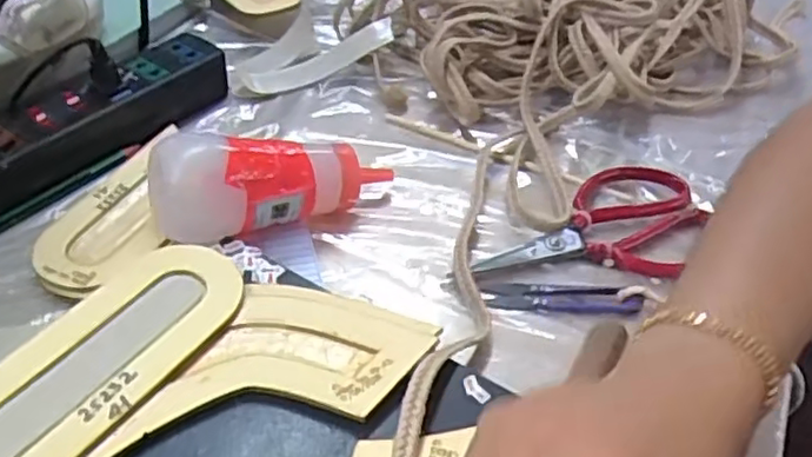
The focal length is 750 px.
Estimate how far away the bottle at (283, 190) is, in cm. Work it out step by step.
Endpoints: (149, 159), (393, 178)
True size ≈ 15.5 cm
Apparent size = √((393 - 149)² + (178 - 159)²) = 245 px
Depth = focal length × true size / apparent size = 750 × 15.5 / 245 = 47.4 cm
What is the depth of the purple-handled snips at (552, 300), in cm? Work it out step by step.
Endpoints: (483, 293), (644, 299)
True size ≈ 10.1 cm
Apparent size = √((644 - 483)² + (299 - 293)²) = 161 px
Depth = focal length × true size / apparent size = 750 × 10.1 / 161 = 47.0 cm
